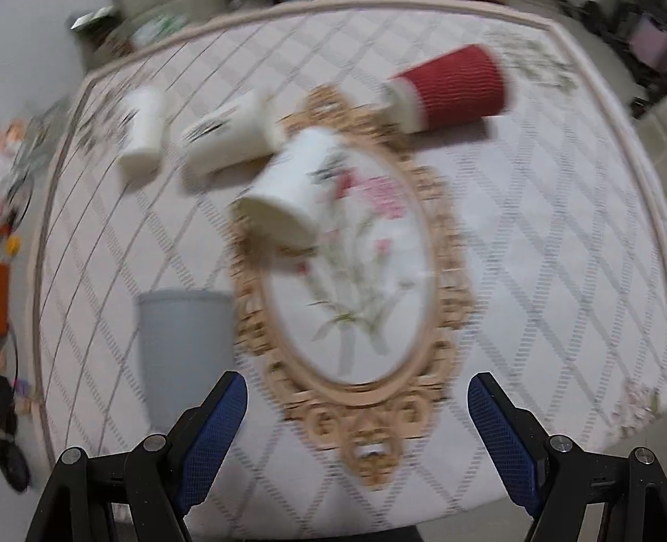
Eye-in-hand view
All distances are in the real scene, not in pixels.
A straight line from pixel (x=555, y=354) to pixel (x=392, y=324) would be sixteen centimetres long.
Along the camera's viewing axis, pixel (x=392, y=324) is twenty-seven centimetres out.
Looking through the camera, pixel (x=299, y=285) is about twenty-eight centimetres away.
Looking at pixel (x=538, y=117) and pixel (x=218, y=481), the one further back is pixel (x=538, y=117).
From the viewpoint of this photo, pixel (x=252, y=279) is twenty-eight centimetres away.
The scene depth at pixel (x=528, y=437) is seven centimetres.
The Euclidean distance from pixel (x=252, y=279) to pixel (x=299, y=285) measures four centimetres.
